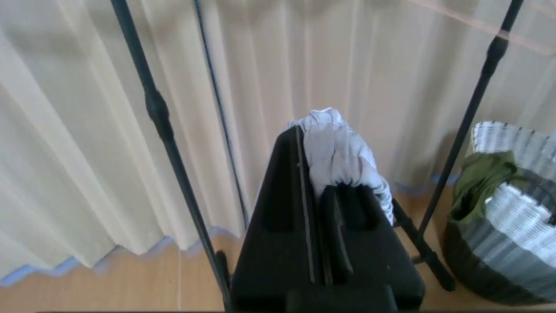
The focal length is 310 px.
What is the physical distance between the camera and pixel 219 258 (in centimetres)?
119.3

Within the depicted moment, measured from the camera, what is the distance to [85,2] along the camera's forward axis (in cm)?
61.8

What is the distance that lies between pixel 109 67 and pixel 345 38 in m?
0.586

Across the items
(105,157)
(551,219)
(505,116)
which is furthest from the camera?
(505,116)

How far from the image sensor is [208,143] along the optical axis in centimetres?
96.1

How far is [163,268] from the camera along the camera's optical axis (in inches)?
46.92

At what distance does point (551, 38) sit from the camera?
96.7cm

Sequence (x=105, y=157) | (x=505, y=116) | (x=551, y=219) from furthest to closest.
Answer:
1. (x=505, y=116)
2. (x=105, y=157)
3. (x=551, y=219)

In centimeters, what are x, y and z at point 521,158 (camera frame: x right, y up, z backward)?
(81.0, -0.8, -100.8)

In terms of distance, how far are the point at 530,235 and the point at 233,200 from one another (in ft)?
2.899

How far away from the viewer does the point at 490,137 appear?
1.012m

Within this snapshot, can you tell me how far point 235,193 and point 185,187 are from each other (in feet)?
1.412

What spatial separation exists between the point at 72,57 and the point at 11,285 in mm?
998

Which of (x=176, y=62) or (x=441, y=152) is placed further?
(x=441, y=152)

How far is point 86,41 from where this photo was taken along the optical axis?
2.366ft

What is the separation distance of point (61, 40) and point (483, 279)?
1.361 metres

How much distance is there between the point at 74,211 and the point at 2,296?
1.544 feet

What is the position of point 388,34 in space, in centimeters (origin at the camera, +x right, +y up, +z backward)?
(31.4, 34.7, -86.7)

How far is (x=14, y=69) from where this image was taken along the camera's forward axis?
2.285 ft

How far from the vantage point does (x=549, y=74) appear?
1.082 m

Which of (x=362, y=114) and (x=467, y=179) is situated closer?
(x=467, y=179)

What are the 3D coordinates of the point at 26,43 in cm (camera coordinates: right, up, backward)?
(-53.9, 24.2, -66.1)

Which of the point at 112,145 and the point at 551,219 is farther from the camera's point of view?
the point at 112,145
